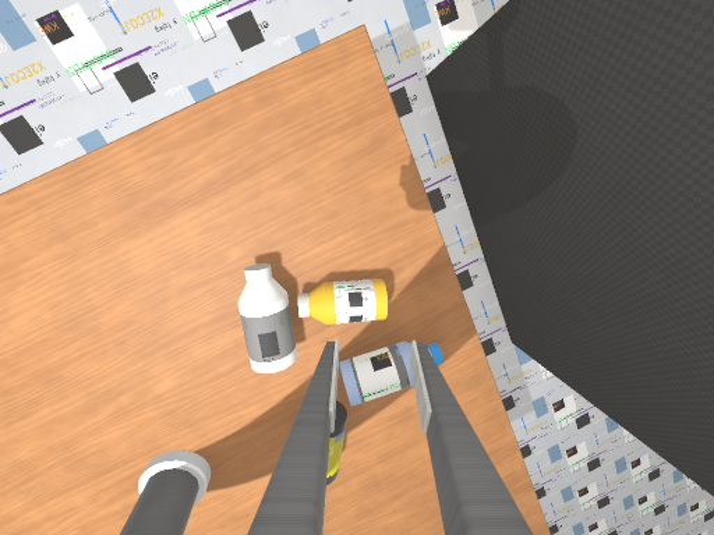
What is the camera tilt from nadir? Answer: 18°
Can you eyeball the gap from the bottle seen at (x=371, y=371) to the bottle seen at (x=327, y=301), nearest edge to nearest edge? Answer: 0.05 m
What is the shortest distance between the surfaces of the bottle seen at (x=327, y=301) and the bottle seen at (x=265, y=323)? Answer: 0.01 m
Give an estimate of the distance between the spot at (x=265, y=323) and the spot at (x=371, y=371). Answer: 0.15 m
